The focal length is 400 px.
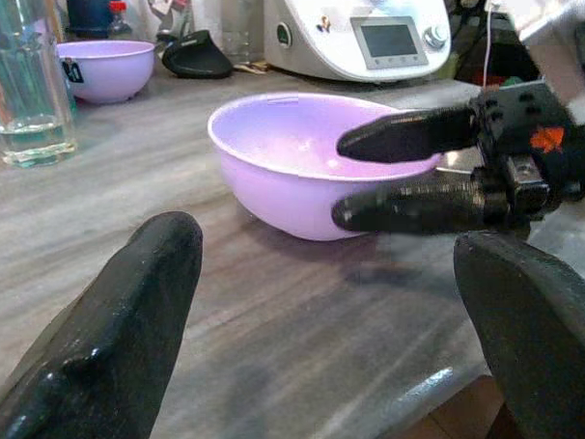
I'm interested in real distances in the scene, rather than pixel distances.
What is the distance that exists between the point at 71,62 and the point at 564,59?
19.37 inches

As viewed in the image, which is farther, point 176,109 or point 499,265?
point 176,109

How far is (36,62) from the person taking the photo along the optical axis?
1.044 ft

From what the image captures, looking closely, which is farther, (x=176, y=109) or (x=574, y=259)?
(x=176, y=109)

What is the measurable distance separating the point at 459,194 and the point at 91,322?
0.503ft

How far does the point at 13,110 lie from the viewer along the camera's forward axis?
322 mm

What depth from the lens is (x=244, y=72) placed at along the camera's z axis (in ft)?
2.239

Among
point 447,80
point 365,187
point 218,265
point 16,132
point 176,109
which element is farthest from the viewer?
point 447,80

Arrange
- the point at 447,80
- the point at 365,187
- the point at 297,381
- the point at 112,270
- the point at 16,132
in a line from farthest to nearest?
the point at 447,80, the point at 16,132, the point at 365,187, the point at 297,381, the point at 112,270

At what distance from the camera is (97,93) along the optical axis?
1.599ft

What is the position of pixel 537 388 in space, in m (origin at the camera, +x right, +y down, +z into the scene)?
(0.044, 0.030, 0.068)

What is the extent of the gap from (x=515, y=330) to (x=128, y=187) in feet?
0.975

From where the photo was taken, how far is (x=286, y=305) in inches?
7.93

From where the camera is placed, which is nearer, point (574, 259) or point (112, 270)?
point (112, 270)

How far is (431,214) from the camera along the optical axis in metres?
0.173

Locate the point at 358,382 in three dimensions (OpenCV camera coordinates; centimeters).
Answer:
(2.8, 6.9, 16.4)

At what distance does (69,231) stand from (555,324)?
10.70 inches

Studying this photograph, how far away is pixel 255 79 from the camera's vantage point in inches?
25.34

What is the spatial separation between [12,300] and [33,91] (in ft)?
0.672

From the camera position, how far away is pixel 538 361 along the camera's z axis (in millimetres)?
68

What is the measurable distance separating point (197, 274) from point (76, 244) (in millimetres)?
182

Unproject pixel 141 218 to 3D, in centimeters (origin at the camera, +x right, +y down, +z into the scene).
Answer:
(-10.4, -0.1, 27.0)

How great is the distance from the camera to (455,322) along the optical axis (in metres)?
0.192
